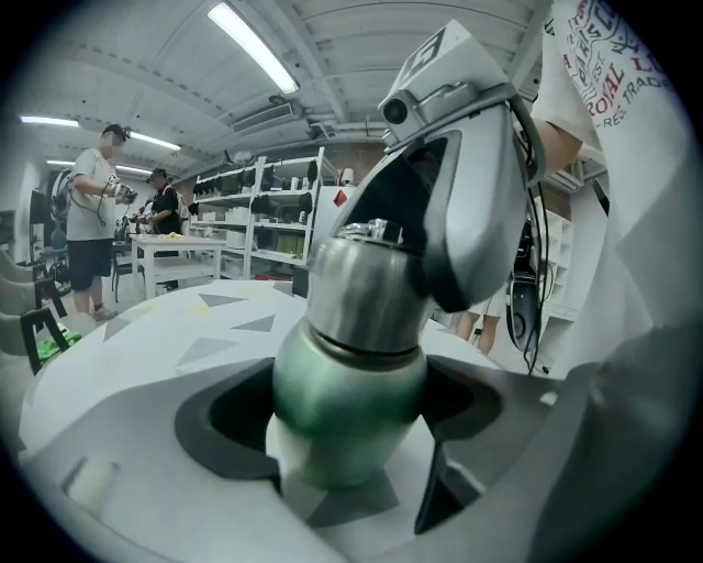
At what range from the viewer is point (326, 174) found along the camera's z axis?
216.2 centimetres

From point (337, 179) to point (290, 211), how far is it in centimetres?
94.7

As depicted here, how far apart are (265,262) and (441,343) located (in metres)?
2.966

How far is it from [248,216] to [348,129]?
6.287ft

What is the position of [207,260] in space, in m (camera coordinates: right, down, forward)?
(-2.562, -0.326, 2.485)

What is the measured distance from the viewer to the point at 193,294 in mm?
273

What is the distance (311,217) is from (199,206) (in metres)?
2.742

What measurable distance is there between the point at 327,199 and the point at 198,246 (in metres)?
1.395

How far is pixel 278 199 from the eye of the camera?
2.207 meters

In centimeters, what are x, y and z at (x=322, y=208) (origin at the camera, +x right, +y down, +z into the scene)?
(-28.8, -81.4, 183.4)

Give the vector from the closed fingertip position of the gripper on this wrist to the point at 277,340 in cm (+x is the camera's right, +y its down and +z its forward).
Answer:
(-10.3, 3.2, 9.8)

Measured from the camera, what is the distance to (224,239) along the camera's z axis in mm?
2344

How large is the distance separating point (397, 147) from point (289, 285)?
434mm

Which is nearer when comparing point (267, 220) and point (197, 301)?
point (197, 301)

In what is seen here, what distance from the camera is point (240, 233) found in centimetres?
225.9

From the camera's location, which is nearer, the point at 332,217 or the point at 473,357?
the point at 473,357

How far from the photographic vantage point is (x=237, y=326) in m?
0.217

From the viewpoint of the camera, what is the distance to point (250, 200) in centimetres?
206.5

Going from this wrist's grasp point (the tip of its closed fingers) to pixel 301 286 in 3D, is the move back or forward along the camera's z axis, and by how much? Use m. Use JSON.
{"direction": "forward", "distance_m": 0.278}

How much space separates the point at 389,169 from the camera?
0.101 m

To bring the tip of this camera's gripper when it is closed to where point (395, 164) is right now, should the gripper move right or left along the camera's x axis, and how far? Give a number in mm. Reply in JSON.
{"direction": "right", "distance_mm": 26}

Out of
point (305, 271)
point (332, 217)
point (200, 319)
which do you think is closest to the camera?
point (200, 319)

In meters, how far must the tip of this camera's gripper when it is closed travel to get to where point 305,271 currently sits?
0.291

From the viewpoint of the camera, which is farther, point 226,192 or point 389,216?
point 226,192

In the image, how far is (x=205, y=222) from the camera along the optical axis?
7.886 feet

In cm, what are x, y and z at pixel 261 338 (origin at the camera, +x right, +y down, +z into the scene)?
(-11.6, 8.3, 20.4)

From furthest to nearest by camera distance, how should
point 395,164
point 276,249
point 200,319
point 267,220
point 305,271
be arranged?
point 276,249 → point 267,220 → point 305,271 → point 200,319 → point 395,164
